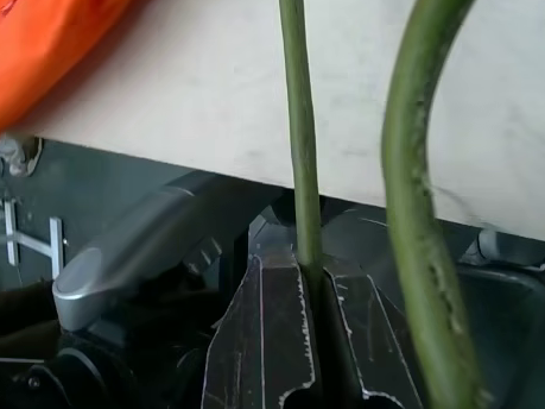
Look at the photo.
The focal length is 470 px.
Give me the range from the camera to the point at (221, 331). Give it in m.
0.068 meters
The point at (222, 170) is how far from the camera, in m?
0.158 meters
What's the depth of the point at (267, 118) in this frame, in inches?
5.7 inches
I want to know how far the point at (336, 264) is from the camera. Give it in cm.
8.1 centimeters
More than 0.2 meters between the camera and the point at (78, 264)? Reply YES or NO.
YES
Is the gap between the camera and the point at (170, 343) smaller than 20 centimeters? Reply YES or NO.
NO
